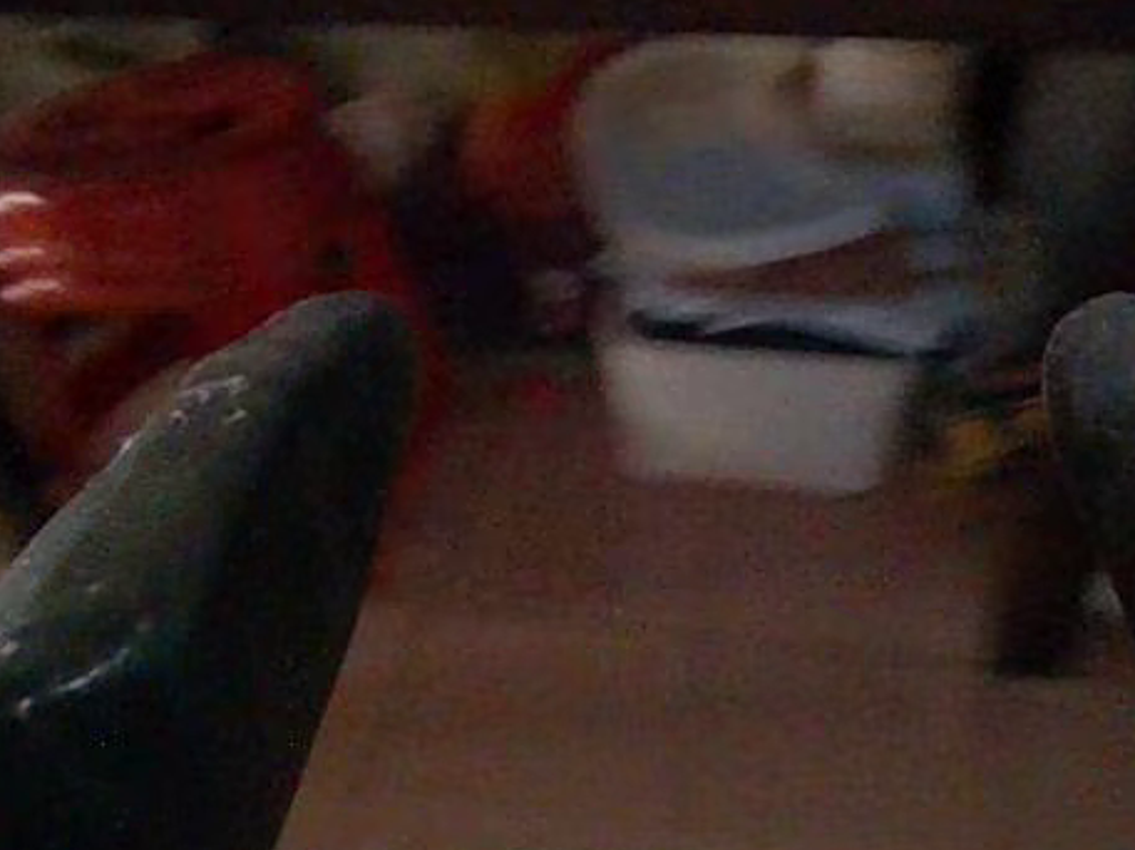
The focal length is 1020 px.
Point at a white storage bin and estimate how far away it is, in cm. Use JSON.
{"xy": [711, 413], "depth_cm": 101.2}
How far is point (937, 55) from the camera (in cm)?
102.3
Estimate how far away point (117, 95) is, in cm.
90.4
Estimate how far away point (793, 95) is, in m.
1.17
